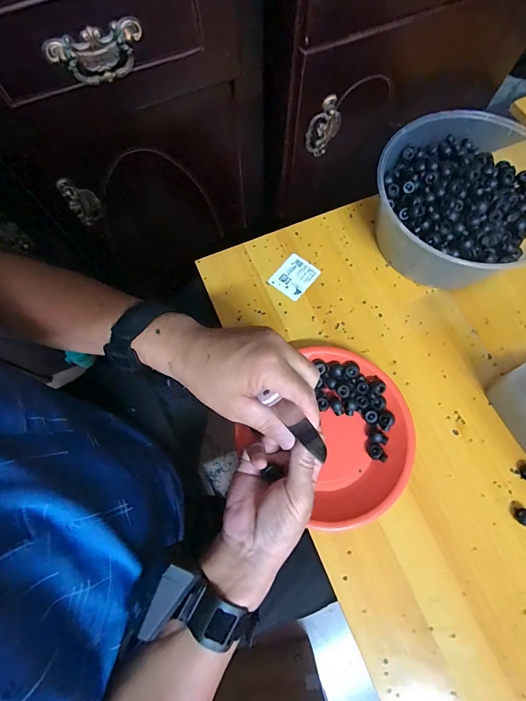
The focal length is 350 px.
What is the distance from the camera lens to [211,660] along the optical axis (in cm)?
29.3

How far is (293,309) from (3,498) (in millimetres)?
360

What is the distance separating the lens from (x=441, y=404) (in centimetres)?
43.9

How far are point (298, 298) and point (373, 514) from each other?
274 millimetres

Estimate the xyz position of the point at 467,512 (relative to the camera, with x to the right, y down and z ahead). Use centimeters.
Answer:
(22.7, 17.8, 40.2)

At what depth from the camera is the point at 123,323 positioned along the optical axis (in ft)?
1.00

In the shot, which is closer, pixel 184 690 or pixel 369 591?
pixel 184 690

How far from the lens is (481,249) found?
0.42 m

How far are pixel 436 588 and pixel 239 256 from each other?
45.6 centimetres

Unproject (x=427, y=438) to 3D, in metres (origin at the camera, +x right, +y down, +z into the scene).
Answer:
(0.195, 0.103, 0.426)

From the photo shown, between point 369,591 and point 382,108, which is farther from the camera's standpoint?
point 382,108

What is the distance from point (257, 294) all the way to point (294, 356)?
0.666 ft

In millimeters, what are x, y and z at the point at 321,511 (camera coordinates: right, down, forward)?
(64, 174, 393)

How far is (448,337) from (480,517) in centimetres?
21.1

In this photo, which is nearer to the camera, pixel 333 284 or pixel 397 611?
pixel 397 611

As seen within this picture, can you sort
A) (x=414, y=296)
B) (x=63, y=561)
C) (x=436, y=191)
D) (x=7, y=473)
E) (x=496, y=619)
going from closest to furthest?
(x=7, y=473) → (x=63, y=561) → (x=496, y=619) → (x=436, y=191) → (x=414, y=296)

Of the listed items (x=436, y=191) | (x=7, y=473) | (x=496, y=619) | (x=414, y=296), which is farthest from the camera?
(x=414, y=296)

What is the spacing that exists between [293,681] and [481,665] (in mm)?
388

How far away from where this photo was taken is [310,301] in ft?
1.58

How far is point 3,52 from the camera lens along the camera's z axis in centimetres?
30.1

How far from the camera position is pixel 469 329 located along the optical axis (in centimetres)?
46.4

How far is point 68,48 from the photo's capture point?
31.8 cm

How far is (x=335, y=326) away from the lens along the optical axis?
470mm
